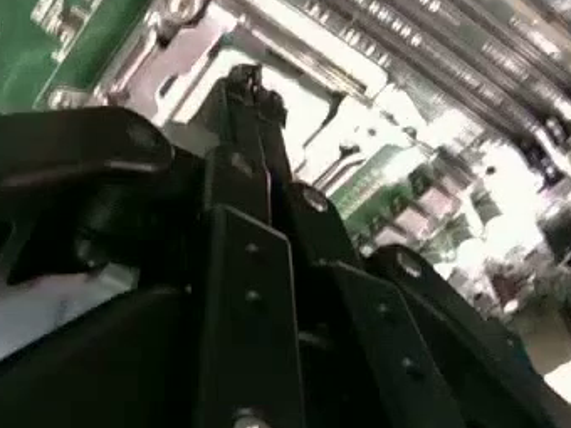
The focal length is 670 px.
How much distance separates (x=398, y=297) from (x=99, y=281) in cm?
4.7

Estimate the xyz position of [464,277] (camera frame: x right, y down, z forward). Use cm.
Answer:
(6.4, 2.3, 25.6)

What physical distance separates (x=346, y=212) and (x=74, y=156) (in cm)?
14.8

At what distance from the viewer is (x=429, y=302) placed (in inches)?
4.56

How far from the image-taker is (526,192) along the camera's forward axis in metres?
0.23

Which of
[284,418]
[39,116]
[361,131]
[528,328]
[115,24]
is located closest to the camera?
[284,418]

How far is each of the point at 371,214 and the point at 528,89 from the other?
6.4cm

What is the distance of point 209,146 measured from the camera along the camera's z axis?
125 mm

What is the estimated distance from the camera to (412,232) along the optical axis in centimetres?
23.6

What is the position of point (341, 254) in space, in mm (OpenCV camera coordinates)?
(9, 7, 115)

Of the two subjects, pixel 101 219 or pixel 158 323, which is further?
pixel 101 219

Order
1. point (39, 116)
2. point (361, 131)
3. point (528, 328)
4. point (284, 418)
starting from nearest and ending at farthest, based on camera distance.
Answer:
point (284, 418)
point (39, 116)
point (361, 131)
point (528, 328)

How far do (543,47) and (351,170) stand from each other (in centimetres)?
6.5

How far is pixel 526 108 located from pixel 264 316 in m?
0.15

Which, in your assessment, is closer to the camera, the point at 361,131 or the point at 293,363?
the point at 293,363

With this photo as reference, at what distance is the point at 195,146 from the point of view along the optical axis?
0.13 meters

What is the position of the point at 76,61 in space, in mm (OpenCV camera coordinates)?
(-64, -47, 194)

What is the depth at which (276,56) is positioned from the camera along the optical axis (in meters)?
0.19

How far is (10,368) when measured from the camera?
0.07 m

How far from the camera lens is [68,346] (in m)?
0.07

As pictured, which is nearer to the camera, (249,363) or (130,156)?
(249,363)

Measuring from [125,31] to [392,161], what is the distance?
95 mm

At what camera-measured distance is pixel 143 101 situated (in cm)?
19.5
